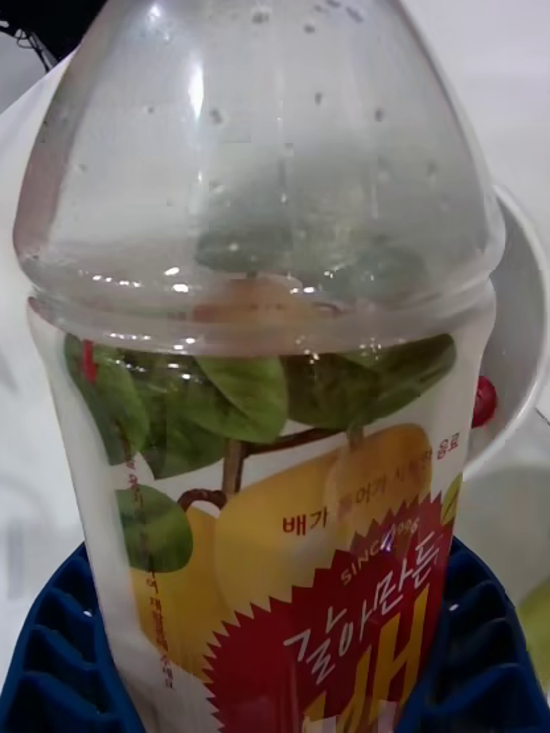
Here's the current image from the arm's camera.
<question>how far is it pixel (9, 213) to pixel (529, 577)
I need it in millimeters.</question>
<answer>680 millimeters</answer>
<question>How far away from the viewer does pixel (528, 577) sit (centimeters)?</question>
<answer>42.0 centimeters</answer>
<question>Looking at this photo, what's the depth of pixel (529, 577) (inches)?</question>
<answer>16.5 inches</answer>
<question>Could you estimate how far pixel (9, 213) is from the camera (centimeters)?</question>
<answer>63.5 centimeters</answer>
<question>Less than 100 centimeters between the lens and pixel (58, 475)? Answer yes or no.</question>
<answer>Yes</answer>
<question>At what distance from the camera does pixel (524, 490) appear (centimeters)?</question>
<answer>43.7 centimeters</answer>
